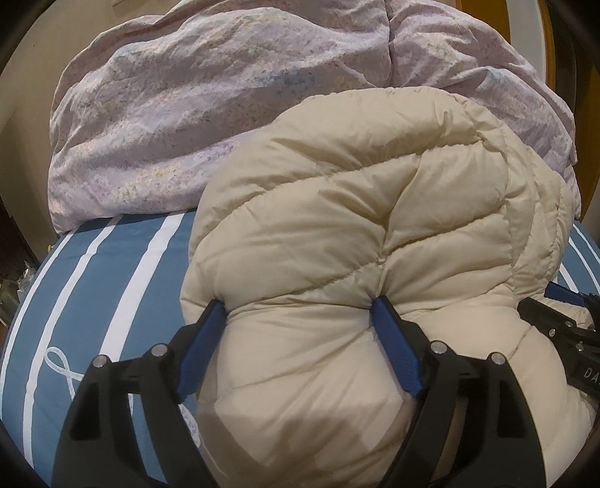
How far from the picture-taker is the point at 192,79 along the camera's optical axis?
20.2 cm

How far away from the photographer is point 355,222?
3.89 inches

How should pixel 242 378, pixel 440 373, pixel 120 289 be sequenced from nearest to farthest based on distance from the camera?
pixel 440 373, pixel 242 378, pixel 120 289

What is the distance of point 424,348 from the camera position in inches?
2.77

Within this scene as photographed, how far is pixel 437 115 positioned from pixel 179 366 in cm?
16.4

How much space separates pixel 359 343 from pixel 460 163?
10.2 cm

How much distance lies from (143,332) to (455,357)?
0.664 ft

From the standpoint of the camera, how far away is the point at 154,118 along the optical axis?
0.714 feet

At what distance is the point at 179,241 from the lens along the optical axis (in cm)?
22.6

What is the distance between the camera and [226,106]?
0.219m

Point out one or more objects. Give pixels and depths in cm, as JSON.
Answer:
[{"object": "cream quilted puffer jacket", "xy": [356, 233], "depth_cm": 9.9}, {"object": "crumpled lilac duvet", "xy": [224, 105], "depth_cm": 21.8}]

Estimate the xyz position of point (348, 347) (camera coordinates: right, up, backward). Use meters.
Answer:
(0.022, -0.045, -0.093)

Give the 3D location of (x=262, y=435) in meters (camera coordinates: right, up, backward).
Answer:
(-0.013, -0.069, -0.062)

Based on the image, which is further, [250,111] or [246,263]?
[250,111]

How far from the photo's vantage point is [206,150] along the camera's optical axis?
0.808 ft

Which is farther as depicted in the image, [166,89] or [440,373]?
[166,89]

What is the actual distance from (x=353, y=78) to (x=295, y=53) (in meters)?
0.075

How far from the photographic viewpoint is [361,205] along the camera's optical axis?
0.322ft
